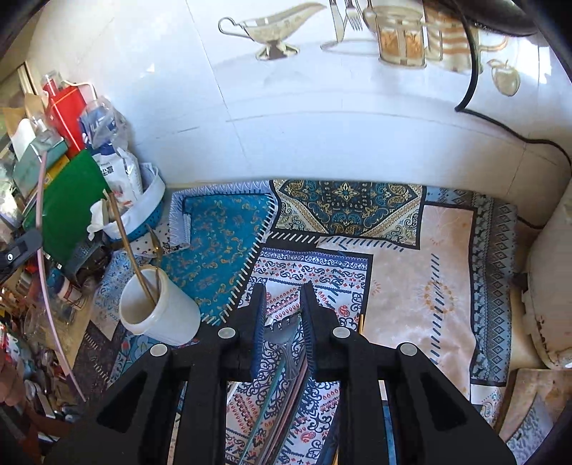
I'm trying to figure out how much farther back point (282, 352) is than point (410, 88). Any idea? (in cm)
The range offset of point (282, 352) beyond point (410, 88) is 7.1 centimetres.
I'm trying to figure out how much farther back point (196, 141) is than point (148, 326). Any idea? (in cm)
The range offset of point (196, 141) beyond point (148, 326) is 15.0 centimetres.
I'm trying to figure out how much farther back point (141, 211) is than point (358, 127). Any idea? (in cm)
The range offset of point (141, 211) beyond point (358, 127) is 13.1 centimetres.
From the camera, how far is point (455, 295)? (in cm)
Point (455, 295) lies at roughly 22.4 centimetres from the camera.
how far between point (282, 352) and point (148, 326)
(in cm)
As the crow flies, point (282, 352) to point (148, 326) is 16.5 centimetres.
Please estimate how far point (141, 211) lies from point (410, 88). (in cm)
The Euclidean distance from point (141, 211) to point (410, 88) measures 48.5 centimetres.
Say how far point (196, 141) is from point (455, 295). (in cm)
Going straight from point (196, 141) to point (455, 295) covers 48.8 centimetres.
